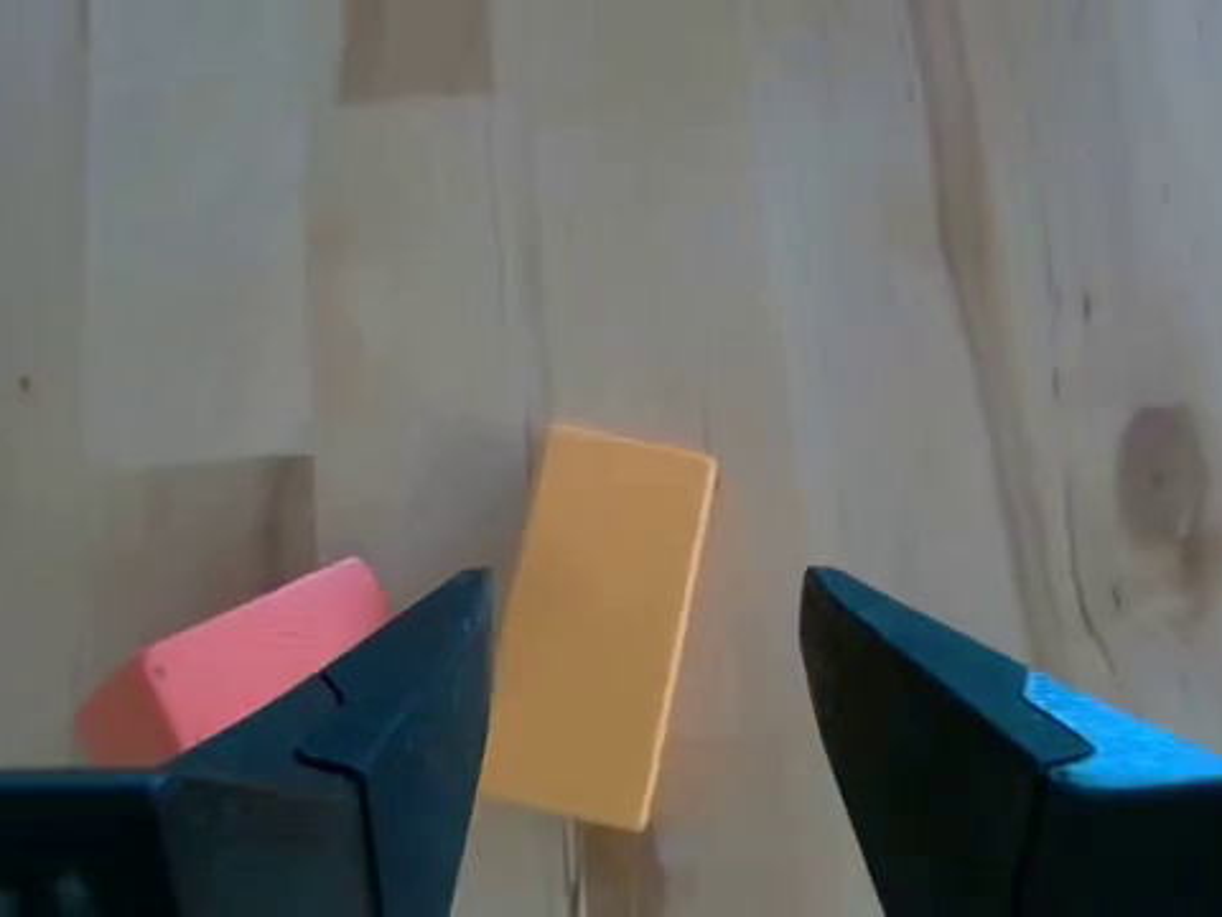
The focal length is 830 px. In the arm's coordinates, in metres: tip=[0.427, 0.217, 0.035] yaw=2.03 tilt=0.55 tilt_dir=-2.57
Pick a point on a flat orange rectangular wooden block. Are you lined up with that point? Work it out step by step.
Flat orange rectangular wooden block: pixel (604, 661)
Where the gripper would land: (654, 604)
Error right in the picture ≈ -0.008 m
Error up in the picture ≈ -0.009 m
Picture right, in the arm's axes = (cos(yaw), sin(yaw)) = (cos(2.03), sin(2.03)) = (-0.443, 0.896)
Picture up, in the arm's axes = (-sin(yaw), cos(yaw)) = (-0.896, -0.443)
Move = error right * picture right + error up * picture up = -0.008 * (-0.443, 0.896) + (-0.009) * (-0.896, -0.443) = (0.012, -0.003) m
Target = tip + move = (0.427, 0.217) + (0.012, -0.003) = (0.439, 0.214) m
Distance to move = sqrt(0.012^2 + (-0.003)^2) = 0.012 m
Lined up (within 0.02 m)? 0.012 < 0.02, so yes
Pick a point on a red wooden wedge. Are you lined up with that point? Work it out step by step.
Red wooden wedge: pixel (238, 689)
Where the gripper would land: (654, 604)
Error right in the picture ≈ -0.064 m
Error up in the picture ≈ -0.014 m
Picture right, in the arm's axes = (cos(yaw), sin(yaw)) = (cos(2.03), sin(2.03)) = (-0.443, 0.896)
Picture up, in the arm's axes = (-sin(yaw), cos(yaw)) = (-0.896, -0.443)
Move = error right * picture right + error up * picture up = -0.064 * (-0.443, 0.896) + (-0.014) * (-0.896, -0.443) = (0.041, -0.051) m
Target = tip + move = (0.427, 0.217) + (0.041, -0.051) = (0.468, 0.166) m
Distance to move = sqrt(0.041^2 + (-0.051)^2) = 0.065 m
Lined up (within 0.02 m)? 0.065 >= 0.02, so no
